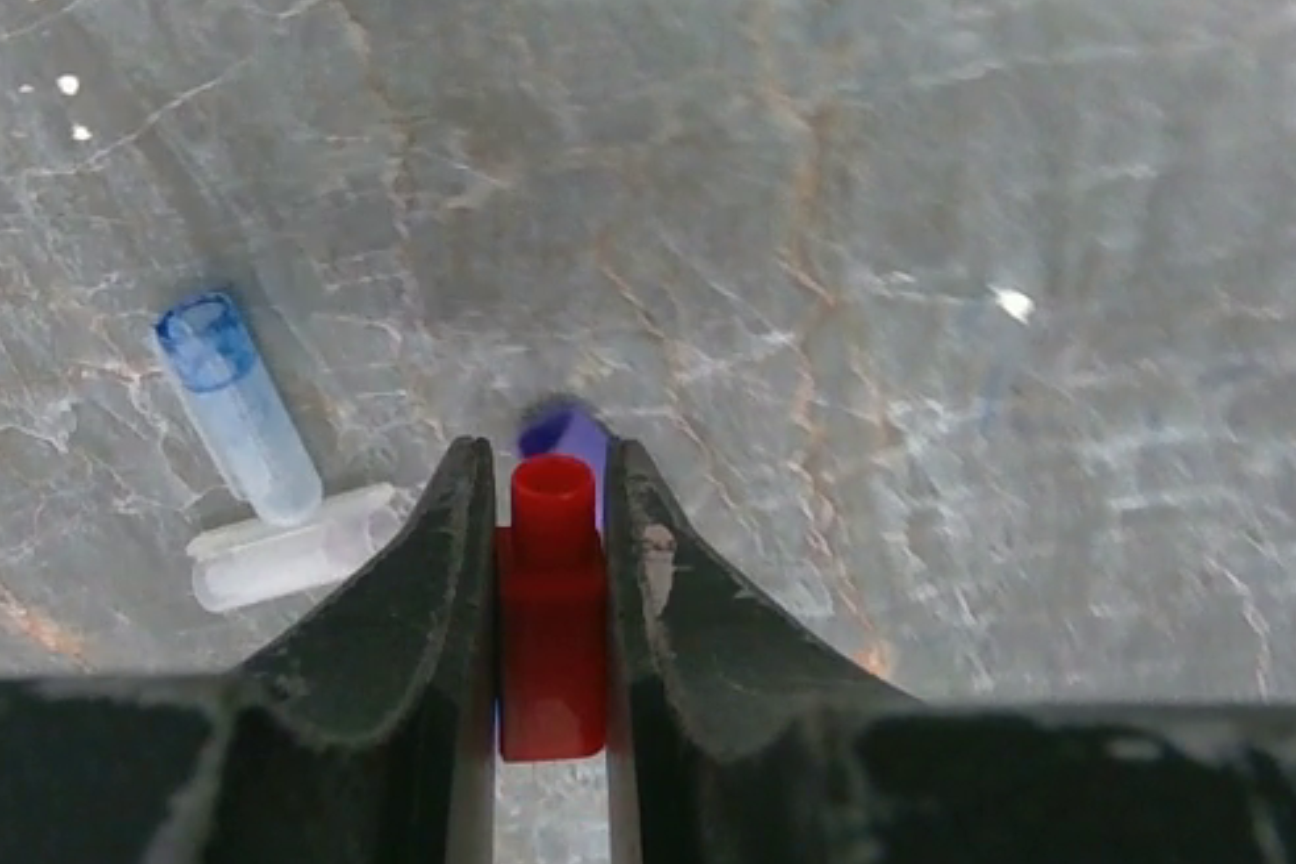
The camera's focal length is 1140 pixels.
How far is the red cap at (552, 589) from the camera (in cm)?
11.8
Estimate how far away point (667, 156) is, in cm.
14.9
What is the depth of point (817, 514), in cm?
18.7
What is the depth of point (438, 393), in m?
0.180
